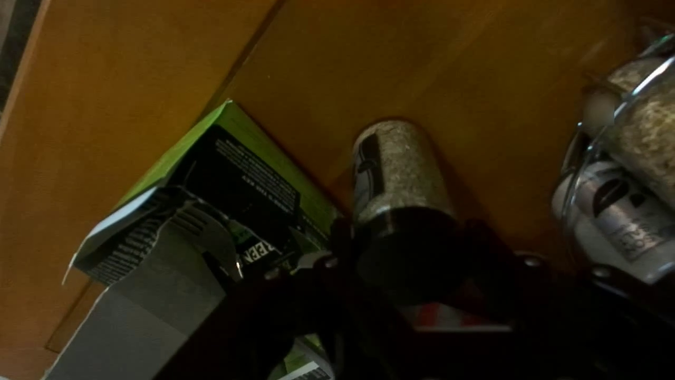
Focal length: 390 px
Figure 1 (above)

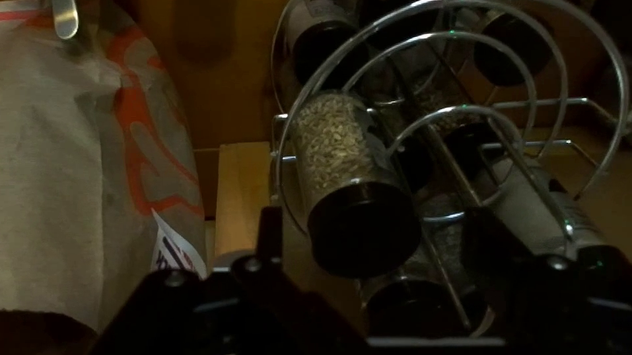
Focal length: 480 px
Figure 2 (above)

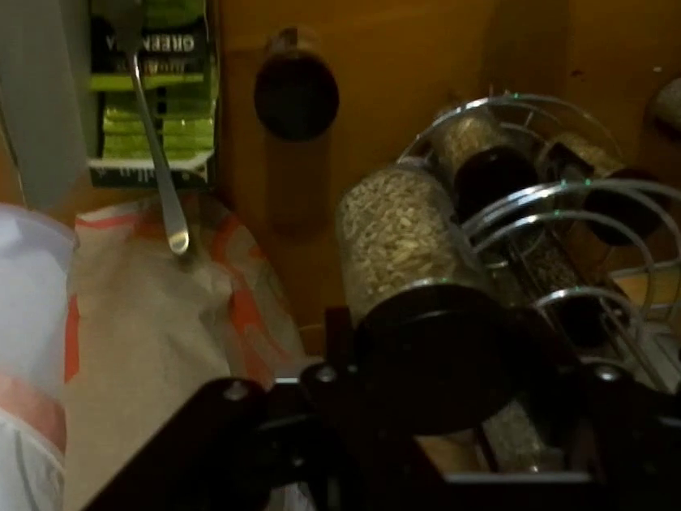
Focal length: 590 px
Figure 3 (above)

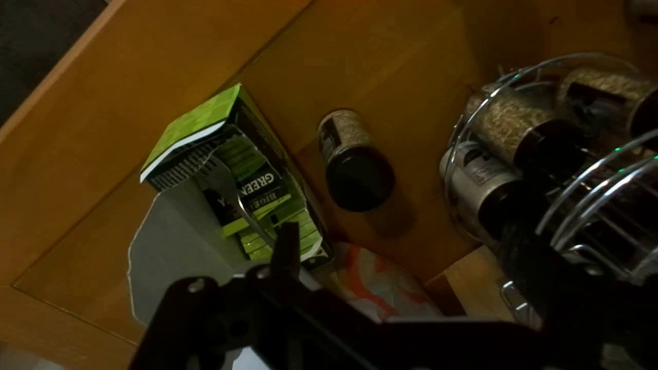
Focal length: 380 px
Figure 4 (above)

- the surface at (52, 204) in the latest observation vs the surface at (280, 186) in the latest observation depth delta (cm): 4.9
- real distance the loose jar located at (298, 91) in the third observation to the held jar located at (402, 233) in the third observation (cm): 14.6
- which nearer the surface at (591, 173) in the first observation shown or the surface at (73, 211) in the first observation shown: surface at (591, 173) in the first observation shown
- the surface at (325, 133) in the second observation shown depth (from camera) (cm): 21.3
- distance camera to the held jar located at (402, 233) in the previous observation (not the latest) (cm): 18.4
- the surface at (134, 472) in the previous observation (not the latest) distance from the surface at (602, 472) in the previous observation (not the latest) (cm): 7.3
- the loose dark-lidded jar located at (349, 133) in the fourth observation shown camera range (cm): 25.6
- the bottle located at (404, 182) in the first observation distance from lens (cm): 16.4
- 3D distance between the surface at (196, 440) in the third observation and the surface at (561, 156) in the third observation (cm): 33.3
